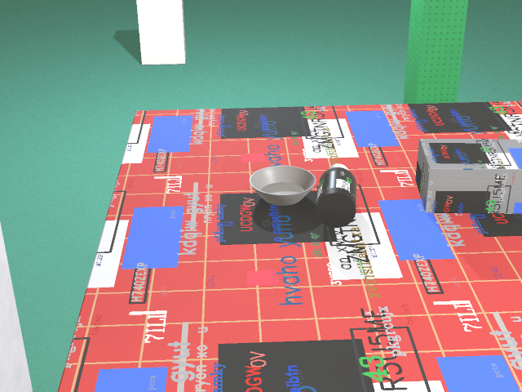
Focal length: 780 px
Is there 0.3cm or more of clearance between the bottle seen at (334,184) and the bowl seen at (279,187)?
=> Yep
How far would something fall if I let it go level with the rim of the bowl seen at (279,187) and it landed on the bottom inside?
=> 1.9cm
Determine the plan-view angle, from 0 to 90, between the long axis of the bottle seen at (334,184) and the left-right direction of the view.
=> 83 deg
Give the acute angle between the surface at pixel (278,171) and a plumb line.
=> 32 deg
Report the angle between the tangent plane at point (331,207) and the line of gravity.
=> 0 deg
